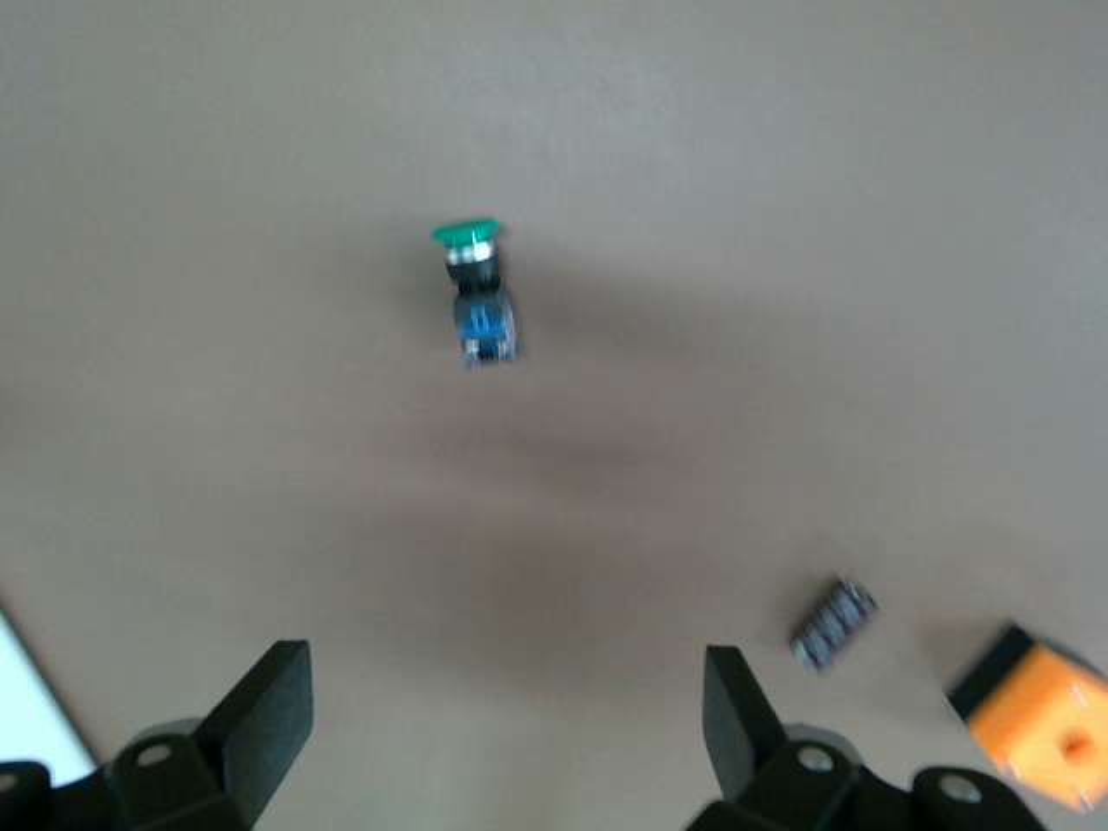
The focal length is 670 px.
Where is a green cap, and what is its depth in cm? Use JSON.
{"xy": [463, 234], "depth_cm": 36.4}
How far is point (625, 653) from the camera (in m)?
0.488
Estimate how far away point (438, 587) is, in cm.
47.4
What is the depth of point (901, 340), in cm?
40.7
